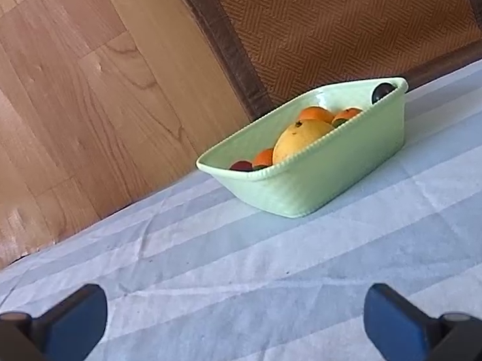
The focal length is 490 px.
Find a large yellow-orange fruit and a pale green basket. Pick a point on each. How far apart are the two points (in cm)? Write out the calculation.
Large yellow-orange fruit: at (304, 132), depth: about 38.7 cm
Pale green basket: at (307, 179), depth: about 36.9 cm
Offset across the image: about 3.7 cm
Depth offset = 38.7 - 36.9 = 1.8 cm
Distance = sqrt(offset across the image^2 + depth offset^2) = sqrt(3.7^2 + 1.8^2) = 4.1 cm
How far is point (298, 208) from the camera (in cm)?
38.4
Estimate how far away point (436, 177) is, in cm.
33.7
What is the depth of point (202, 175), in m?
0.66
